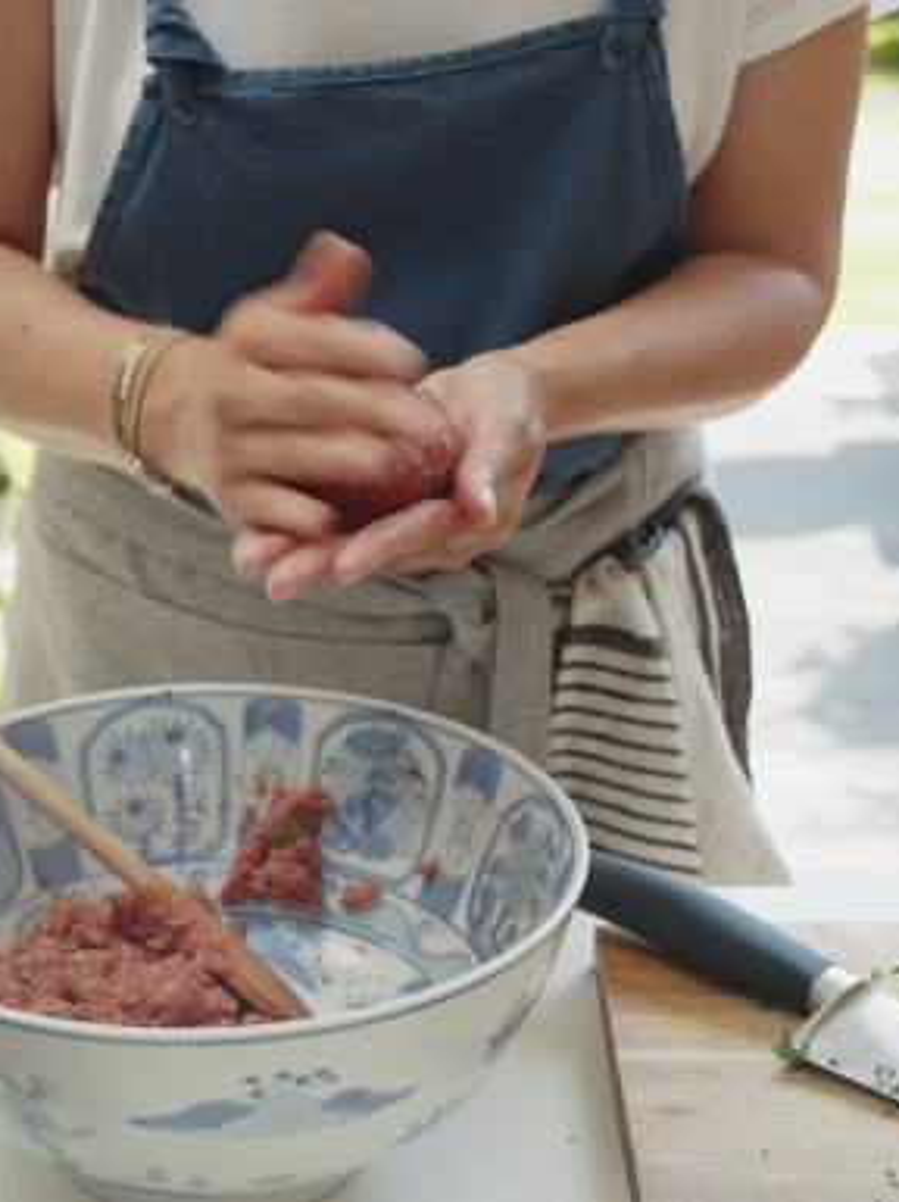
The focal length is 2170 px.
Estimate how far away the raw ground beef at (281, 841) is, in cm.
86.0
